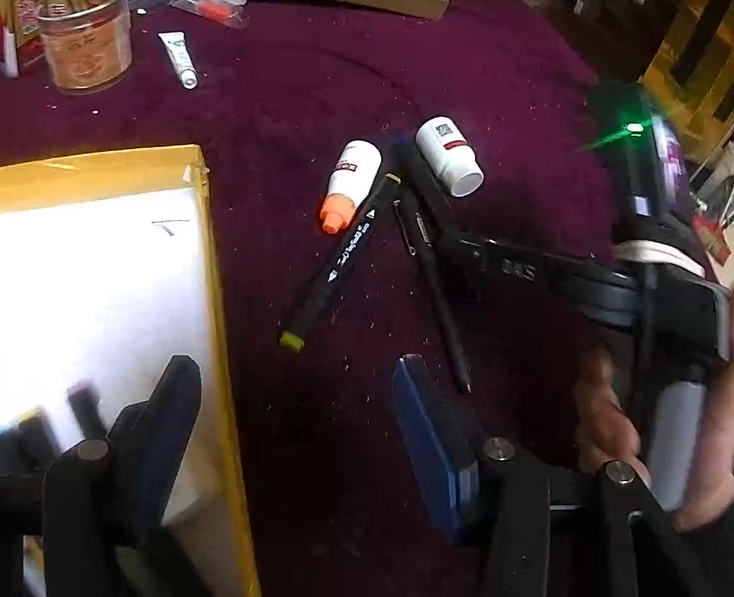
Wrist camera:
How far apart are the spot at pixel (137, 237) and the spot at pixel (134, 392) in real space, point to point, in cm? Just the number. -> 9.5
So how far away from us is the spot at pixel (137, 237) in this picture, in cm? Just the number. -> 22.7
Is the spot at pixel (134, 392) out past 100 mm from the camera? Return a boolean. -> True
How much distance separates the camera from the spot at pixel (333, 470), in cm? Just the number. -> 20.5
